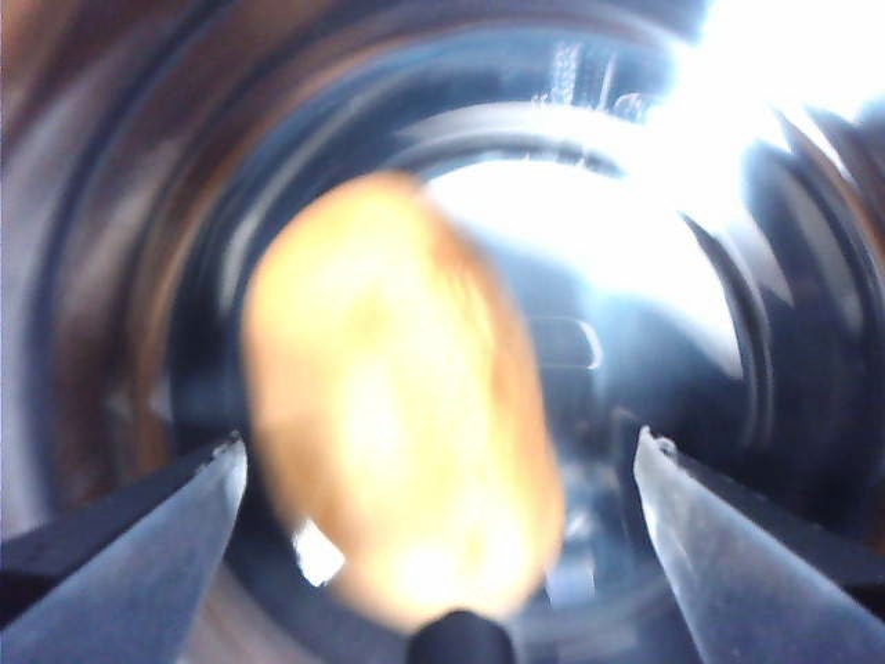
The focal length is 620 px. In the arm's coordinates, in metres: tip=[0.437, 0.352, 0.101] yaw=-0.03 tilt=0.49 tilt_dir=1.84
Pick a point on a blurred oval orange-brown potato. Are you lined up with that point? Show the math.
Blurred oval orange-brown potato: at (393, 401)
Where the gripper would land: (452, 450)
Offset right in the picture ≈ -0.009 m
Offset up in the picture ≈ 0.011 m
Picture right, in the arm's axes = (cos(yaw), sin(yaw)) = (cos(-0.03), sin(-0.03)) = (1.000, -0.030)
Picture up, in the arm's axes = (-sin(yaw), cos(yaw)) = (0.030, 1.000)
Move = offset right * picture right + offset up * picture up = -0.009 * (1.000, -0.030) + 0.011 * (0.030, 1.000) = (-0.009, 0.011) m
New position = tip + move = (0.437, 0.352) + (-0.009, 0.011) = (0.428, 0.363) m
Distance to move = sqrt((-0.009)^2 + 0.011^2) = 0.014 m
Lined up (within 0.02 m)? 0.014 < 0.02, so yes
